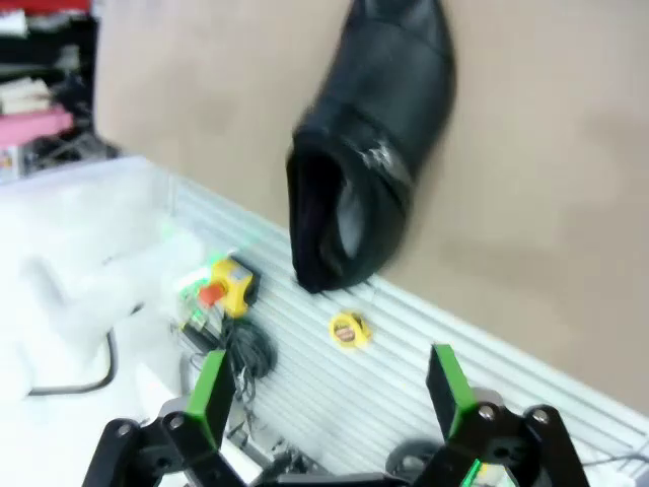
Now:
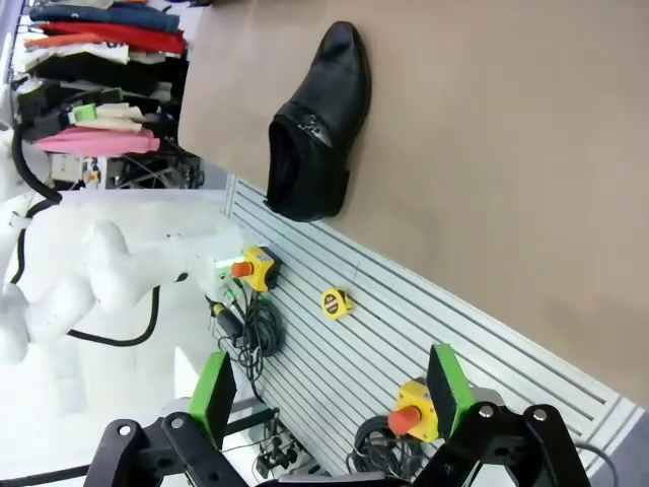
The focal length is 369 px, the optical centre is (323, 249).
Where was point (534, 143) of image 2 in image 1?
out of view
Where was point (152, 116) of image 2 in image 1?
[59, 86]
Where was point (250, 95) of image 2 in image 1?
[203, 64]
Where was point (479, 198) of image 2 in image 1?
[621, 267]
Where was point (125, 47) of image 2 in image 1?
[20, 12]
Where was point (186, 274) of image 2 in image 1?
[140, 305]
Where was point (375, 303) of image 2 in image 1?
[405, 329]
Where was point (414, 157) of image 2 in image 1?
[531, 197]
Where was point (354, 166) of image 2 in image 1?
[419, 195]
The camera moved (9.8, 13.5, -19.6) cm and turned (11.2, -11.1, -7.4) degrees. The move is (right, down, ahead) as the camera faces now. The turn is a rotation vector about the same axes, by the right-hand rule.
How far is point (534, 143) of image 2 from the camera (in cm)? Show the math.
Same point in image 1: out of view, so can't triangulate
Depth ≈ 30.2 cm
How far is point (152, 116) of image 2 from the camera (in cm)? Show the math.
Same point in image 1: (59, 86)
Lens distortion: too large to triangulate
Depth ≈ 175.3 cm
